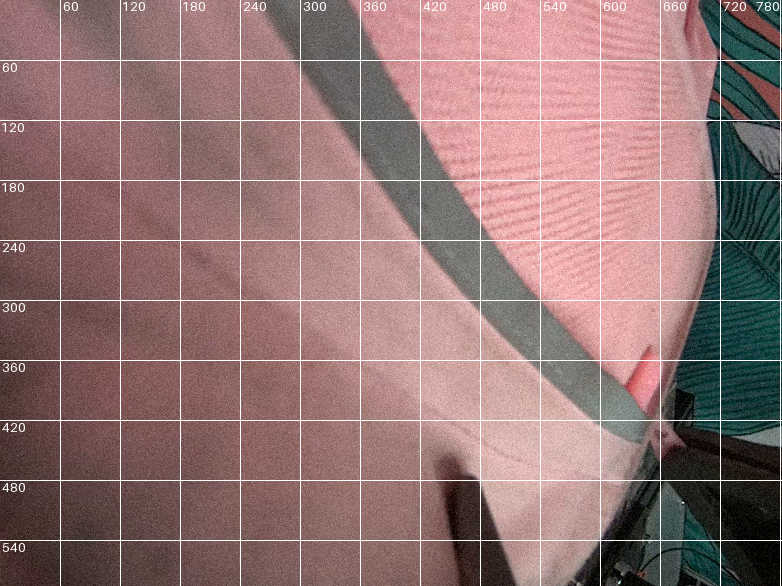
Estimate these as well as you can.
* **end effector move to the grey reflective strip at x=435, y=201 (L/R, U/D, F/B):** 0.0 centimeters right, then 5.9 centimeters up, then 0.3 centimeters forward
